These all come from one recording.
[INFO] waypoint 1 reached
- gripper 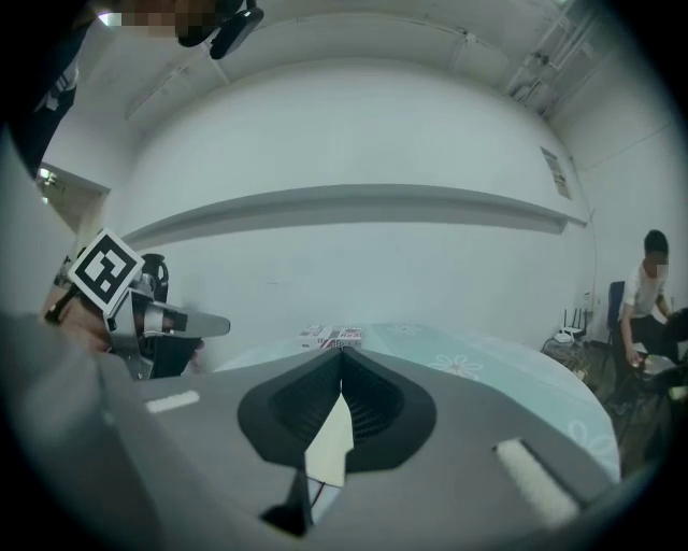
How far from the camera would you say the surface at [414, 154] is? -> About 783 millimeters.
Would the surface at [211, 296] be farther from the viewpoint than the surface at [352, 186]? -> Yes
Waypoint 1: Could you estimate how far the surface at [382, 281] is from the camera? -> Somewhere near 910 millimeters.
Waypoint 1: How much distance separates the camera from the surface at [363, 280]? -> Looks like 916 millimeters.
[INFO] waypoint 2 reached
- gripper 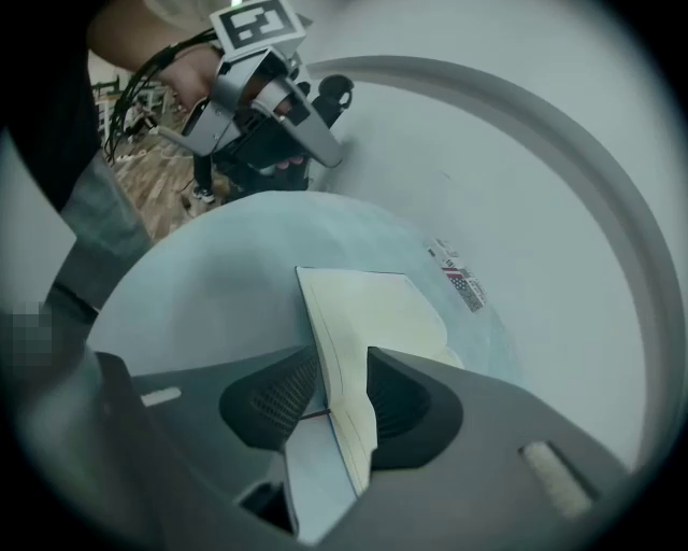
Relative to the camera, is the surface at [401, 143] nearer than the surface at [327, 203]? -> No
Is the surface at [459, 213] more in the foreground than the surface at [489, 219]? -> No
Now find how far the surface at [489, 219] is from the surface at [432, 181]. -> Straight line: 337 millimeters.
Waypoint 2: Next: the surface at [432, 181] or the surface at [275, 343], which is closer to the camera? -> The surface at [275, 343] is nearer the lens.
